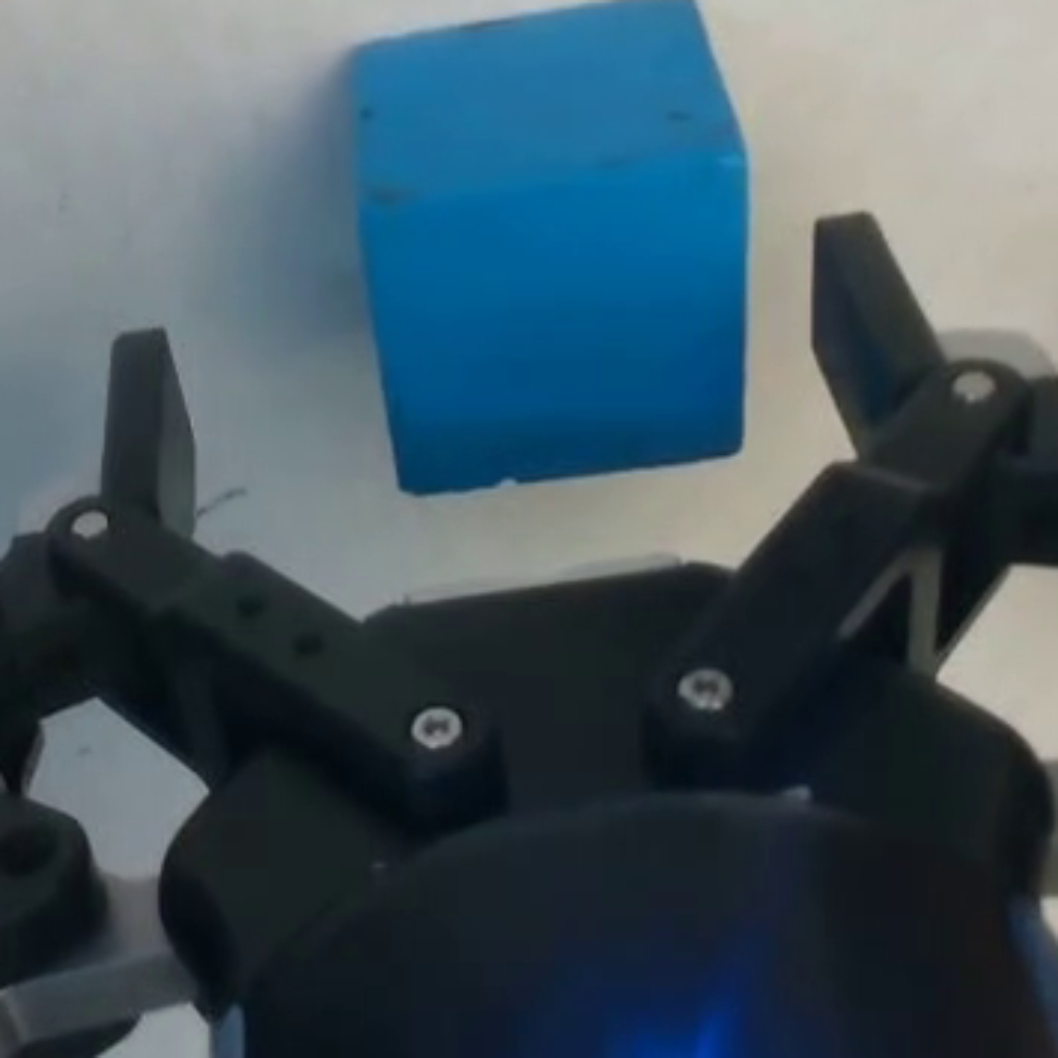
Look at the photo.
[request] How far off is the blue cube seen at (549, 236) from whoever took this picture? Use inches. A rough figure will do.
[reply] Roughly 9in
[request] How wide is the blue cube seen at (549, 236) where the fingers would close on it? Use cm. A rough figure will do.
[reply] Roughly 5cm
